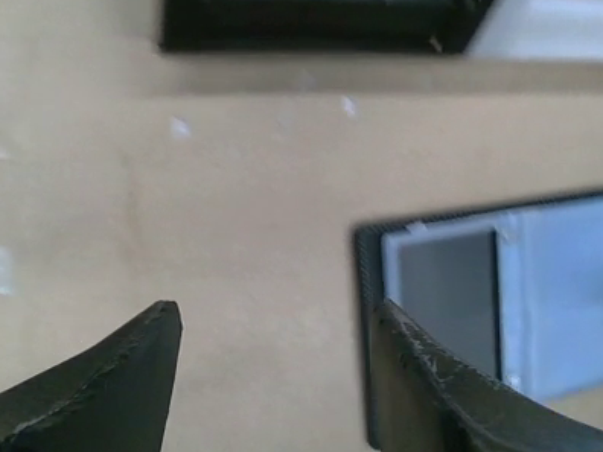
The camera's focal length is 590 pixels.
Seen from the camera, the surface at (x=602, y=124) lies at a depth of 29.7 cm.
The camera is separated from the surface at (x=44, y=38) by 20.4 cm.
The depth of the surface at (x=421, y=209) is 26.5 cm.
The camera is separated from the surface at (x=384, y=302) by 25.9 cm.
The surface at (x=171, y=140) has a depth from the camera of 22.4 cm.
Of the surface at (x=305, y=171) and the surface at (x=118, y=420), the one nearer the lens is the surface at (x=118, y=420).
